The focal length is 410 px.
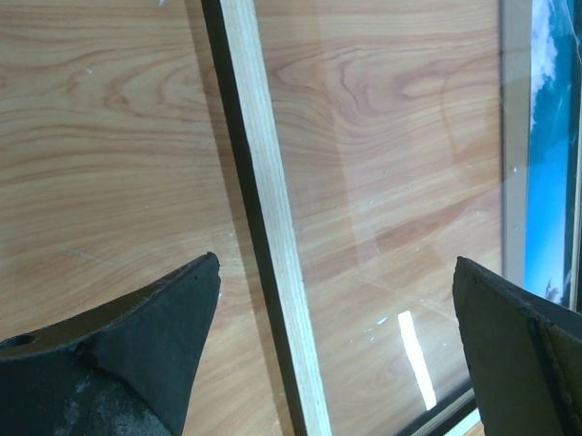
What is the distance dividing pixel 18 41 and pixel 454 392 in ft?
1.18

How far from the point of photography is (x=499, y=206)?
1.043 feet

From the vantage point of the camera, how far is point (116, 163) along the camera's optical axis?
0.578 feet

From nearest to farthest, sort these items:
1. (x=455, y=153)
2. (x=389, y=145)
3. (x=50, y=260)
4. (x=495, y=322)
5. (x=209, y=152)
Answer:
(x=495, y=322)
(x=50, y=260)
(x=209, y=152)
(x=389, y=145)
(x=455, y=153)

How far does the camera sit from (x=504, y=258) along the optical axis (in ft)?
1.09

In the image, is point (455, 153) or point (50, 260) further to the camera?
point (455, 153)

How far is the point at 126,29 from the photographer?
169mm

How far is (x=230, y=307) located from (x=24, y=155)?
10.9cm

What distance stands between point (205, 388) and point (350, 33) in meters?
0.20

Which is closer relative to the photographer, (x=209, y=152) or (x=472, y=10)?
(x=209, y=152)

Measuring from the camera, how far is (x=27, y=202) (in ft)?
0.54

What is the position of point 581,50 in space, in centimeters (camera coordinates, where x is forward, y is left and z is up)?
(32.3, -24.8, 14.3)

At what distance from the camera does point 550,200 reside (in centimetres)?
34.8

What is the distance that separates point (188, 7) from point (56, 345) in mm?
151

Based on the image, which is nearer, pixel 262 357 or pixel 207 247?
pixel 207 247

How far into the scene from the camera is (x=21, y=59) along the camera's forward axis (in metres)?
0.15

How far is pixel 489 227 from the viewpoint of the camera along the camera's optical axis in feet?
1.03

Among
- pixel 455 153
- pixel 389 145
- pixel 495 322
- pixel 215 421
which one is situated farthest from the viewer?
pixel 455 153

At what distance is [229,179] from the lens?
0.20m

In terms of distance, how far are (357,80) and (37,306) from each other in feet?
0.60

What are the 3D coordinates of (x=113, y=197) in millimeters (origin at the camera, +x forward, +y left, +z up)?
(178, 72, 8)

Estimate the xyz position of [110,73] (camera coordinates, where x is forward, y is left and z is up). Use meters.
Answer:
(0.169, 0.070, 0.056)

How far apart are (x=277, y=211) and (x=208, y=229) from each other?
0.04 meters
